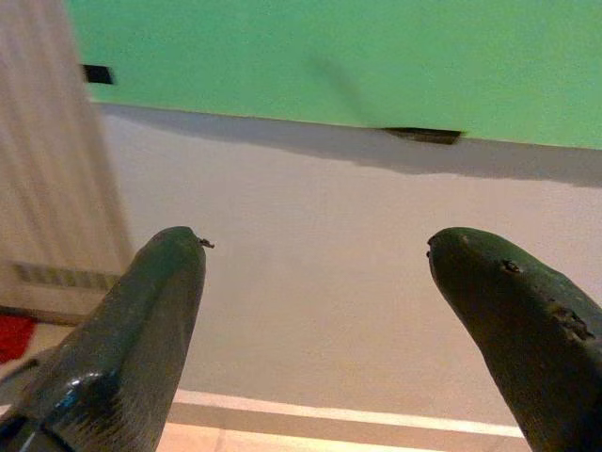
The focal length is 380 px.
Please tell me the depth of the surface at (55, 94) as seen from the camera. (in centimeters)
57.5 centimeters
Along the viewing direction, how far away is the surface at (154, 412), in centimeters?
6.9 centimeters
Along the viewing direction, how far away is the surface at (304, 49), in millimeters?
331 millimeters
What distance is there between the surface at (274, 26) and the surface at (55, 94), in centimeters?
43.0 centimeters
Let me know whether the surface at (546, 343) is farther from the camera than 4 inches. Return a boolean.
False
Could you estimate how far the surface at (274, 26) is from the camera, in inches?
12.7 inches
